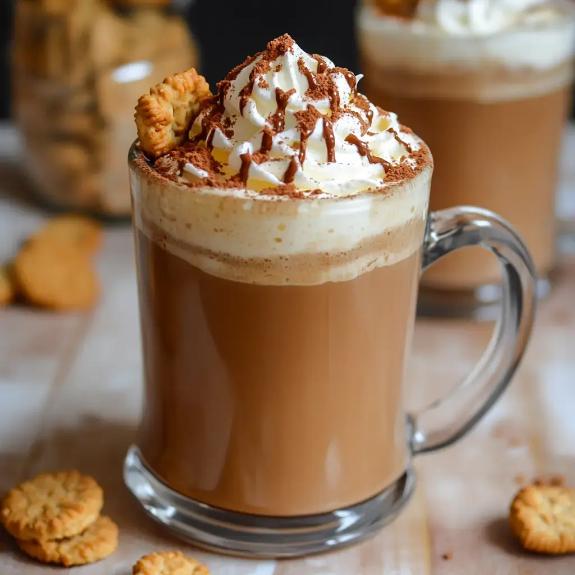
Relative to the camera, the clear glass mug base at x=257, y=526 sits at a depth of 40.6 cm.
From the lens, the foam layer at x=282, y=228 is about 36.8 cm away.
In camera coordinates, the golden brown cookie at x=77, y=546 has a depth of 40.3 cm.
The maximum extent of the foam layer at x=282, y=228 is roughly 7.7 cm.
